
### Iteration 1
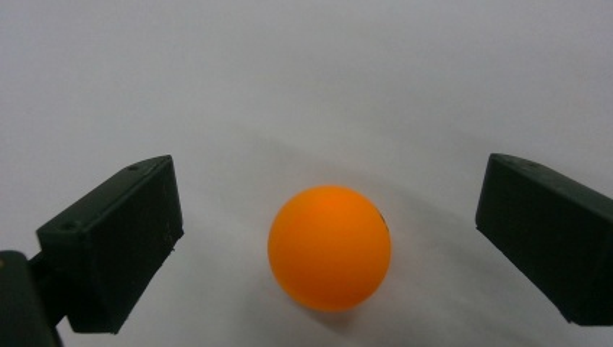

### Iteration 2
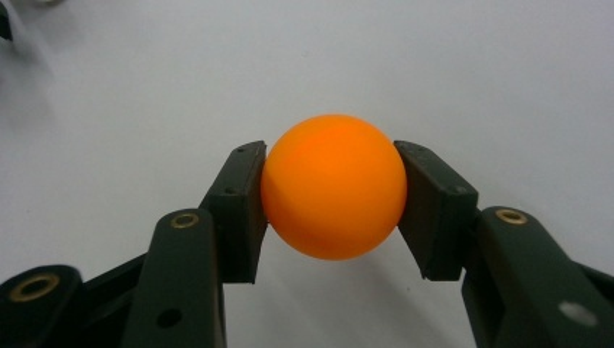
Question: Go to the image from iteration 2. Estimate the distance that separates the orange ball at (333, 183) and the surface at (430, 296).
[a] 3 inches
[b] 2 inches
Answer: a

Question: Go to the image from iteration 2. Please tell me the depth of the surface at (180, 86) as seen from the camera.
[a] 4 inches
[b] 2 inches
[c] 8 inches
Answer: c

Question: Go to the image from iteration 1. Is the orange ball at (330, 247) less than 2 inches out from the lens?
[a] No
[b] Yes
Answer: a

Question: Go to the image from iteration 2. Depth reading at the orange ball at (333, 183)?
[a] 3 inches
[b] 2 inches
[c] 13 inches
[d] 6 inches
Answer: a

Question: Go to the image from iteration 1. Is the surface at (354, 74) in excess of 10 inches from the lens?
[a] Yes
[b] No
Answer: b

